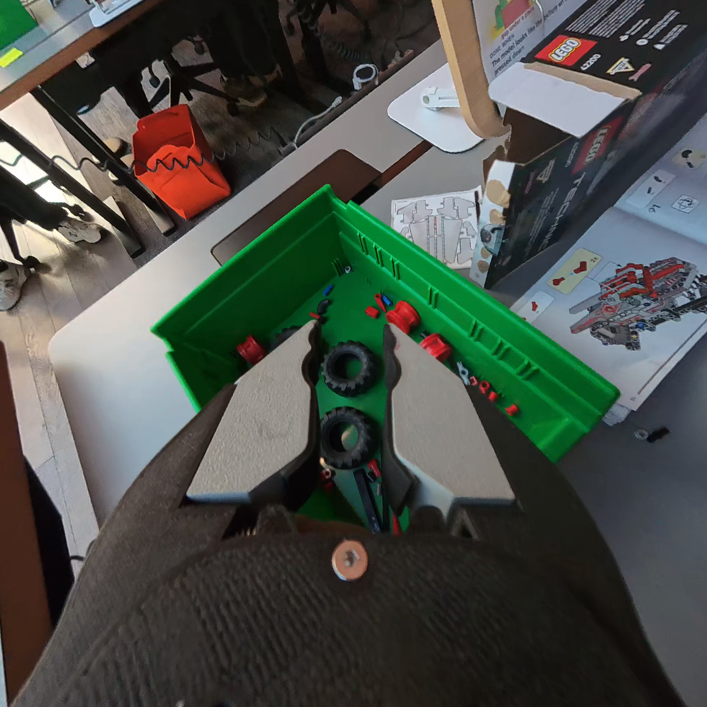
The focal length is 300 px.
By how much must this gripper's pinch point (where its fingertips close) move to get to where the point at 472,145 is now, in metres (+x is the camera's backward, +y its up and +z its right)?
(-0.239, 0.260, 0.157)

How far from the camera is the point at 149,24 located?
101.7 centimetres

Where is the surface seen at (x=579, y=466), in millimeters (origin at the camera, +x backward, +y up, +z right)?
(-243, -93, 185)

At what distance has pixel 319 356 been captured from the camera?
0.325m

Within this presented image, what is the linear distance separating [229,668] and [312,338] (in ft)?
0.303

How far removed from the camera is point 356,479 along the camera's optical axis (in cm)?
26.6

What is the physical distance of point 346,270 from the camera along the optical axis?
360mm

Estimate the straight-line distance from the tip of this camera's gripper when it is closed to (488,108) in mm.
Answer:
299

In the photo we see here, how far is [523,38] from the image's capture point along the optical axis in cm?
28.1

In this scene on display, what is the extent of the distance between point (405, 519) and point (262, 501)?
227 millimetres

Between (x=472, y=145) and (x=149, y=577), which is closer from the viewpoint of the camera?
(x=149, y=577)

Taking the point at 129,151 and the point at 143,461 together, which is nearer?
the point at 143,461

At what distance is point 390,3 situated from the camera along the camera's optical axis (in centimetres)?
183.1

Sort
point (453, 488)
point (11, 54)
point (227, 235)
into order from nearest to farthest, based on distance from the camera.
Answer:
1. point (453, 488)
2. point (227, 235)
3. point (11, 54)

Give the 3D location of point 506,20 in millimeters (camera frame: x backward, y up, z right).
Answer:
(-269, 302, 139)

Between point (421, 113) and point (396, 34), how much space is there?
1.966 metres

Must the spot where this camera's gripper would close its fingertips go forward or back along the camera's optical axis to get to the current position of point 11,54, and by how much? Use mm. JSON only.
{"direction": "forward", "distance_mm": 828}

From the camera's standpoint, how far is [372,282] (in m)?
0.339

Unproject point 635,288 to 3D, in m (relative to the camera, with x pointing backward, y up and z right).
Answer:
(-0.272, 0.060, 0.258)

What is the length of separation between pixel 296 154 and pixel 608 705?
576 millimetres

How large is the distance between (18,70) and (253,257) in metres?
1.386

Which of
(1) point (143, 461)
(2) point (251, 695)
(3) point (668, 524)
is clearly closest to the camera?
(2) point (251, 695)

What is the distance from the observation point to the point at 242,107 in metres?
1.828

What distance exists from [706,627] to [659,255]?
28.7 cm

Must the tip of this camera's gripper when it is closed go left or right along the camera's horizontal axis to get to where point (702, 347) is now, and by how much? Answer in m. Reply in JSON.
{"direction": "right", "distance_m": 0.299}

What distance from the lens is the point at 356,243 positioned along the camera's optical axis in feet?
1.006

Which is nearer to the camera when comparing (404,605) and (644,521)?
(404,605)
